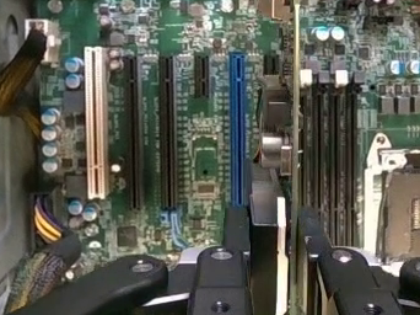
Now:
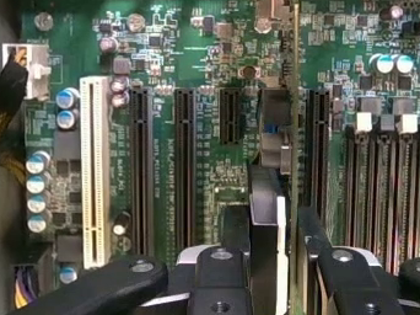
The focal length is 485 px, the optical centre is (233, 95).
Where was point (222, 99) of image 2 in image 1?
[196, 63]
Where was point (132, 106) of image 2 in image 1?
[125, 70]
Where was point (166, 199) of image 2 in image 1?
[153, 146]
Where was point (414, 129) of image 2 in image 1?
[345, 82]
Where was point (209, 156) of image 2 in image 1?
[187, 110]
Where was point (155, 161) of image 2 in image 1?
[144, 115]
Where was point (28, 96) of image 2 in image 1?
[45, 60]
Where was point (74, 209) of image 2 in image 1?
[79, 156]
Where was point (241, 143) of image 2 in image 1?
[211, 98]
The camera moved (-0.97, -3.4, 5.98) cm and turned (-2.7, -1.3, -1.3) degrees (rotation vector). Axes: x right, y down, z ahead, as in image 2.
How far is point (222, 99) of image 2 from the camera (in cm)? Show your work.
Same point in image 1: (196, 63)
Lens distortion: small
Without the rotation = (196, 63) rotated by (2.7, 1.3, 1.3) degrees = (208, 39)
Disparity in y = 39 − 99 = -60 px
Pixels from centre = 39 − 95 = -56 px
Depth = (focal length × move down − pixels from centre × move ahead) ÷ disparity = (485 × (-3.4) − (-56) × 5.98) ÷ (-60) = (-1649 − (-334.88)) ÷ (-60) = -1314.12 ÷ (-60) = 21.9 cm
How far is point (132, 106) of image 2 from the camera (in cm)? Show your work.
Same point in image 1: (125, 70)
Lens distortion: small
Without the rotation = (125, 70) rotated by (2.7, 1.3, 1.3) degrees = (137, 45)
Disparity in y = 45 − 106 = -61 px
Pixels from centre = 45 − 95 = -50 px
Depth = (focal length × move down − pixels from centre × move ahead) ÷ disparity = (485 × (-3.4) − (-50) × 5.98) ÷ (-61) = (-1649 − (-299)) ÷ (-61) = -1350 ÷ (-61) = 22.1 cm
